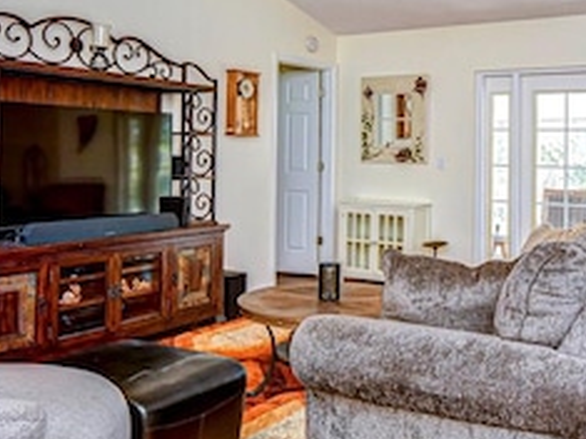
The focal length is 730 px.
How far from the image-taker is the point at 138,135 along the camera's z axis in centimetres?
501

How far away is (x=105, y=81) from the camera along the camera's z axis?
468 cm

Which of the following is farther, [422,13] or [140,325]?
[422,13]

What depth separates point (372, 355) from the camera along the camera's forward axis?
2243mm

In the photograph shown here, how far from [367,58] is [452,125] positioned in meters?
1.07

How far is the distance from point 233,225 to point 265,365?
6.09 ft

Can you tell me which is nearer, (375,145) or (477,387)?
(477,387)

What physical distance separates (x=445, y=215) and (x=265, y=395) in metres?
3.17

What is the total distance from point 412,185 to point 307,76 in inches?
57.8

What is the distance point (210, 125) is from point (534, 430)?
3.98 metres

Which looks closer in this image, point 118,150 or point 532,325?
point 532,325

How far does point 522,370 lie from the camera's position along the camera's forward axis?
1.97 m

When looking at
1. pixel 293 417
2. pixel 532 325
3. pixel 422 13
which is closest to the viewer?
pixel 532 325

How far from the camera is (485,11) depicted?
18.6 feet

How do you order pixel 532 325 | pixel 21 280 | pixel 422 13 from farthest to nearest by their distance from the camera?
pixel 422 13, pixel 21 280, pixel 532 325

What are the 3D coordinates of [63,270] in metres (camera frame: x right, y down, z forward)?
(-1.25, 0.25, 4.44)

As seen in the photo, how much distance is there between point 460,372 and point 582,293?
41 cm

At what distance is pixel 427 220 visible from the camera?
648 centimetres

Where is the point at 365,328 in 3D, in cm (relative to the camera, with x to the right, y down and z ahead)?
(23, 32, 229)

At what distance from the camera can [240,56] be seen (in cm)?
578

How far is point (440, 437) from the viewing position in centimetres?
221

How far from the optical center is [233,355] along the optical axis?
4423 mm

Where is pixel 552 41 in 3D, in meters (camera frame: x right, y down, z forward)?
(2.12, -1.45, 5.61)
